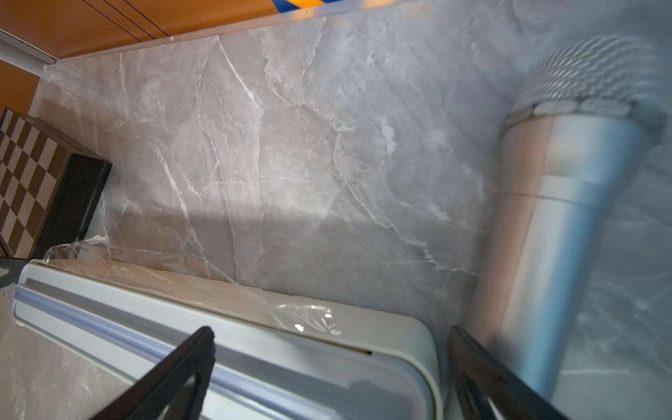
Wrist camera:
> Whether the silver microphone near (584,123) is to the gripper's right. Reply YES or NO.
YES.
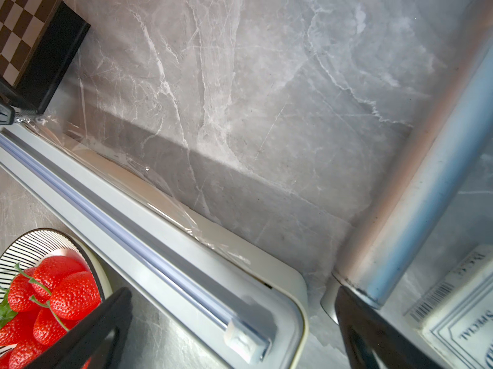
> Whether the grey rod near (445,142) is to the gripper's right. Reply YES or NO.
YES.
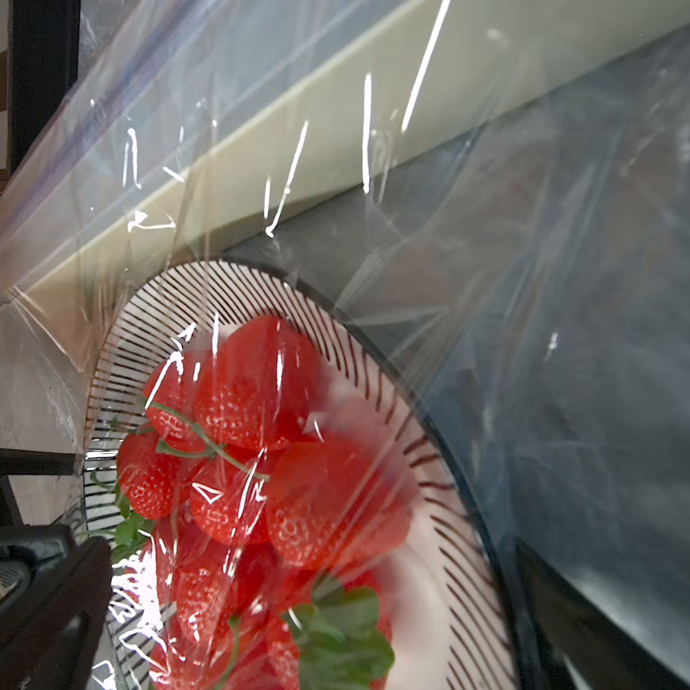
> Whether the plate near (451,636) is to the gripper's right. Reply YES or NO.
YES.
